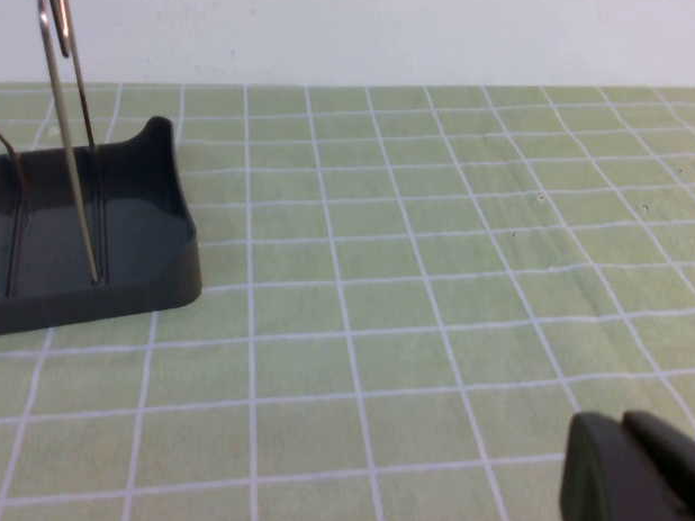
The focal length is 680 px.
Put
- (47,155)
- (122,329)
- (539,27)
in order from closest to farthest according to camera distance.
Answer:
(122,329) → (47,155) → (539,27)

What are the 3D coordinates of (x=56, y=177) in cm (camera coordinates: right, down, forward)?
(-17.7, -5.1, 41.9)

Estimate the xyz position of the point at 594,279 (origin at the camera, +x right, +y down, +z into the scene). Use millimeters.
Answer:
(142, 11, 396)

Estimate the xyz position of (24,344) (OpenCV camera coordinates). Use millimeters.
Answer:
(-154, 40, 327)

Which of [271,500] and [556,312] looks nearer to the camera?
[271,500]

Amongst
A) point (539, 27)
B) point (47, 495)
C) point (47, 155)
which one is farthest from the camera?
point (539, 27)

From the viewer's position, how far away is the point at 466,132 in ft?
1.697

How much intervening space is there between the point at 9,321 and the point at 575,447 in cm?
29.0

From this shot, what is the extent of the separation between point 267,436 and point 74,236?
0.178 meters

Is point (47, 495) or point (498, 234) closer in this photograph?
point (47, 495)

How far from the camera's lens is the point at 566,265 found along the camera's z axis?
15.94 inches

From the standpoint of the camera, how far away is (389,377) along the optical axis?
328mm

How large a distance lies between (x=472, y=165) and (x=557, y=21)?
0.159m

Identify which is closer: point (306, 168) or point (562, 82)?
point (306, 168)

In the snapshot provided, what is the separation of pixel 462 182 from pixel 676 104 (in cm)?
23.8

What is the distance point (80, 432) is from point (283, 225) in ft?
0.566

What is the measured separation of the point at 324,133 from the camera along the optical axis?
19.79 inches

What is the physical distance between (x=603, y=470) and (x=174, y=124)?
0.452 meters

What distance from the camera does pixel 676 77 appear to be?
1.948ft

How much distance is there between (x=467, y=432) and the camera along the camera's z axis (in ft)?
1.007

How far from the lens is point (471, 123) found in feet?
1.733

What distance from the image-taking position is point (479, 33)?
1.794ft

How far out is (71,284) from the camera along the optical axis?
362mm
